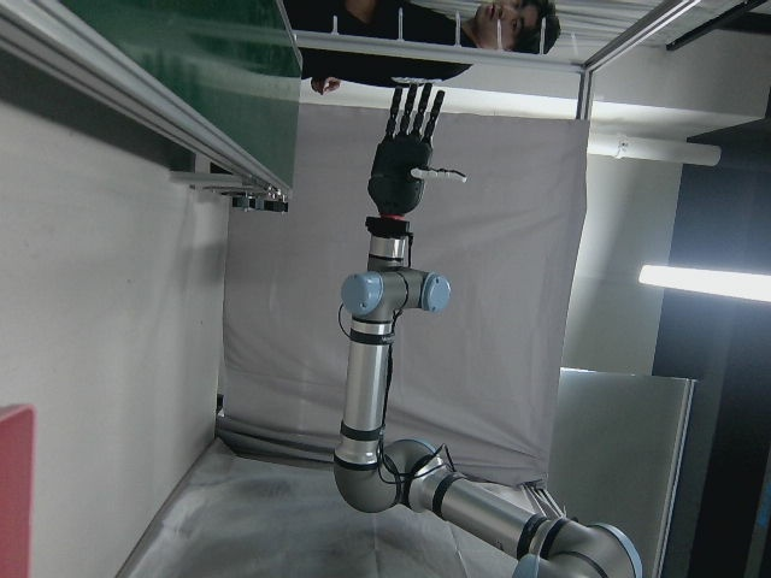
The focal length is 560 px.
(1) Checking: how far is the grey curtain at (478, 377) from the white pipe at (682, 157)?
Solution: 254.4 centimetres.
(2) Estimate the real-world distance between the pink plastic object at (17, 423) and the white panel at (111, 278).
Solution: 40.5 centimetres.
